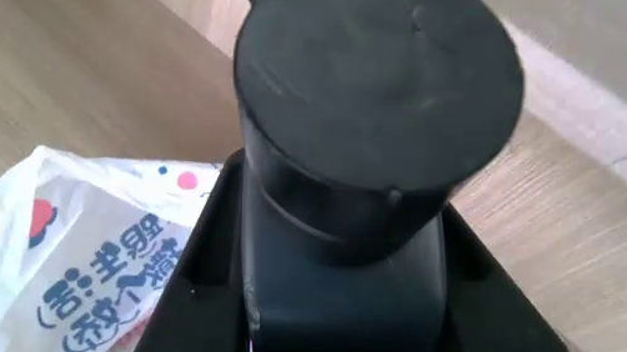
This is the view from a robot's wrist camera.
Prompt: 20 cm: is the spot at pixel column 276, row 315 farther than that from the camera? Return JSON.
Response: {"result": false}

Prompt: what depth is the spot at pixel column 375, row 275 at
Use centimeters. Return JSON.
Response: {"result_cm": 7.2}

Prompt: between the spot at pixel column 55, row 255 and the spot at pixel column 566, row 292 which is further from camera
Return JSON.
Response: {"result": "spot at pixel column 566, row 292"}

Prompt: Has the spot at pixel column 566, row 295 got more than 50 cm of space between it and the camera? Return JSON.
Response: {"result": false}

Prompt: What depth would a depth sensor at the camera report for the spot at pixel column 46, row 110 (centimeters)? Return JSON.
Response: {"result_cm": 36.8}

Prompt: Report the depth value at the spot at pixel column 520, row 175. Use centimeters. Return JSON.
Response: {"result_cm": 32.0}

Prompt: The spot at pixel column 566, row 292 and the spot at pixel column 375, row 275: distance (centimeters)? Return JSON.
Response: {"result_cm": 34.3}

